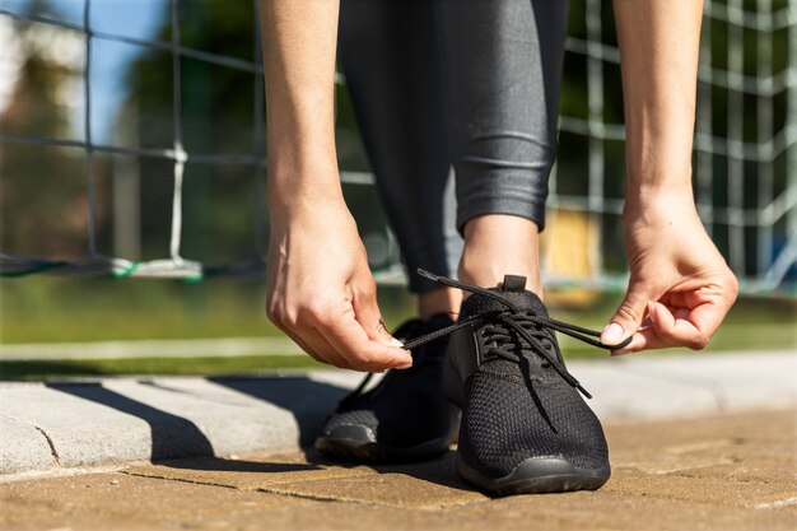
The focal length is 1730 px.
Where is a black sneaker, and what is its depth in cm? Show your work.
Position in the image: (520, 396)
Edge pixels: (481, 289), (553, 490)
Span in pixels = sqrt((553 - 481)**2 + (490 - 289)**2) = 214 px
Actual span ~ 14.5 cm
Depth = focal length * actual span / span in pixels = 1730 * 14.5 / 214 = 117.2 cm
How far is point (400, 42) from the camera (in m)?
1.47
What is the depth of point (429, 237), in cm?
144.4
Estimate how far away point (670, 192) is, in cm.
120.6
